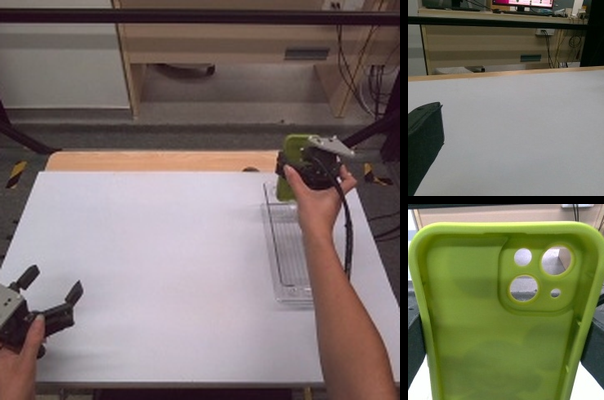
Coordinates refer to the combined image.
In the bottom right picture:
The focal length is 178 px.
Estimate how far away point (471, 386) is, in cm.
9.7
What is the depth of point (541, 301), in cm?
7.8
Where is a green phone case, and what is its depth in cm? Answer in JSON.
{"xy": [506, 325], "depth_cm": 8.3}
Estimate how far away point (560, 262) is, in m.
1.736
